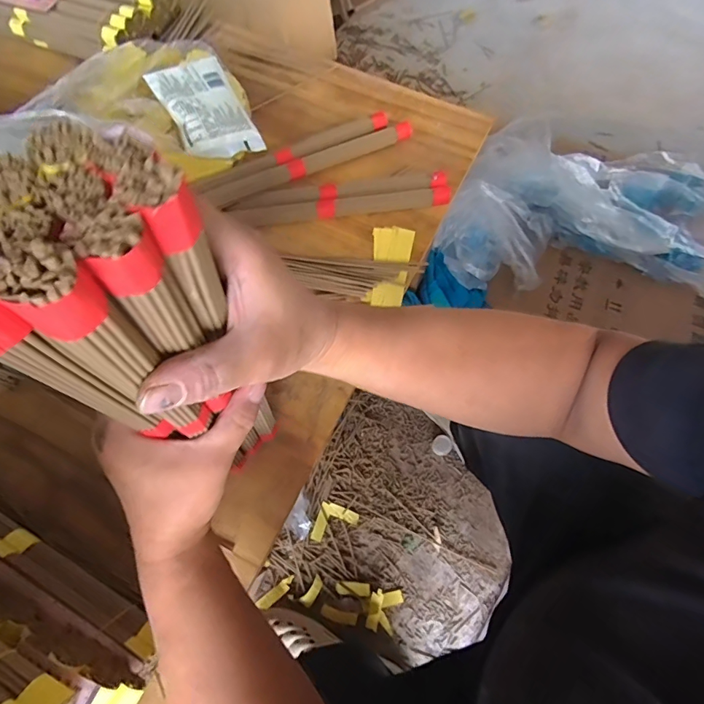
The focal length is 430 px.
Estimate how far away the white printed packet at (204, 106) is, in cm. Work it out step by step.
Endpoints: (179, 63), (233, 158)
Actual size ≈ 13.6 cm
Apparent size = √((233 − 179)² + (158 − 63)²) = 109 px
Distance from the camera = focal length × actual size ÷ apparent size = 430 × 13.6 ÷ 109 = 53.7 cm
